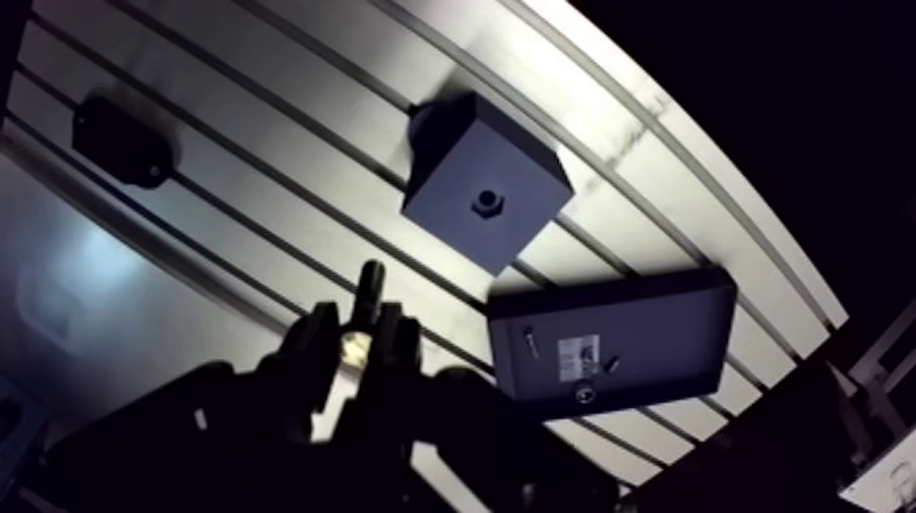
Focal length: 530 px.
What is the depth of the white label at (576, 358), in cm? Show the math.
Physical size ≈ 3.6 cm
Endpoints: (559, 358), (599, 358)
Size in pixels = 599 - 559 = 40 px
Distance = focal length × physical size / size in pixels = 530 × 3.6 / 40 = 47.7 cm
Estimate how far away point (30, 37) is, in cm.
30.0
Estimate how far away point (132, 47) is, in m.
0.314
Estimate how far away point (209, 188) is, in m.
0.378
